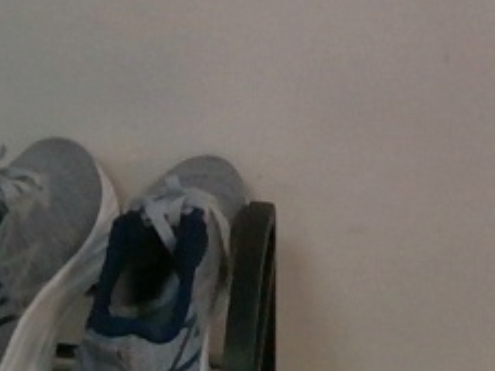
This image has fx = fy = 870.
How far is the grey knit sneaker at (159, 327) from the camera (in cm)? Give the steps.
Physical size ≈ 7.2 cm
Edge pixels: (89, 318), (207, 334)
Apparent size = √((207 − 89)² + (334 − 318)²) = 119 px
Distance from the camera = focal length × physical size ÷ apparent size = 870 × 7.2 ÷ 119 = 52.6 cm
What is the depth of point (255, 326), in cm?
52.8
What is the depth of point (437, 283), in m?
0.697
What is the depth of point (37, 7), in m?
0.611
